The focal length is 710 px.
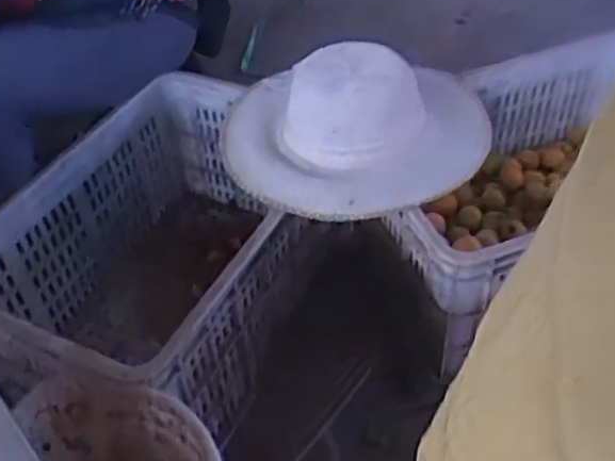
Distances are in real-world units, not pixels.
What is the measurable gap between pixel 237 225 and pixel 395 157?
407mm

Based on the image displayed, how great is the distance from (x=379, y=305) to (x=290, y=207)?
0.888 ft

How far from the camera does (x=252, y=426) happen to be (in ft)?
3.409

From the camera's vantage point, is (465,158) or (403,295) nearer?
(465,158)

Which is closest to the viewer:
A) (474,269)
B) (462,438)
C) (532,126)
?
(462,438)

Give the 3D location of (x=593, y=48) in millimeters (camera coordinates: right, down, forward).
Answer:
(492, -314, 1219)

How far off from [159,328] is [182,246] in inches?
5.71

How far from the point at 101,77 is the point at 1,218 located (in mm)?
304

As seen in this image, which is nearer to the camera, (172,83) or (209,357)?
(209,357)

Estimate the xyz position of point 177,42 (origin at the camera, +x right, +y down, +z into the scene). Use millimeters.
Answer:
(-229, -332, 1236)

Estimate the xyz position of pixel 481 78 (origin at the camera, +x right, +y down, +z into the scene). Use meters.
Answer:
(0.276, -0.242, 1.124)

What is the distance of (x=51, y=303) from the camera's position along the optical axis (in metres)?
1.099

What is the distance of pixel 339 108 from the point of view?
0.953m

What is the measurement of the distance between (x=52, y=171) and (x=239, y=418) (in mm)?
444

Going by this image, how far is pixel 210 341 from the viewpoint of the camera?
34.66 inches

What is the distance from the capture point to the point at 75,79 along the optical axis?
1.117 metres

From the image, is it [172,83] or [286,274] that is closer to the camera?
[286,274]

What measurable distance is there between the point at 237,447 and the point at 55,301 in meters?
0.363

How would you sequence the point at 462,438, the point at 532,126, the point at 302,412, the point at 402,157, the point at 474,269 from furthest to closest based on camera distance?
the point at 532,126 > the point at 302,412 > the point at 402,157 > the point at 474,269 > the point at 462,438

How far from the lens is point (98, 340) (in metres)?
1.132

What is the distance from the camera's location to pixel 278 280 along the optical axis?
3.426 ft

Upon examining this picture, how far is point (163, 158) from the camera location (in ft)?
4.040

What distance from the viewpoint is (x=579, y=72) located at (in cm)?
123.7
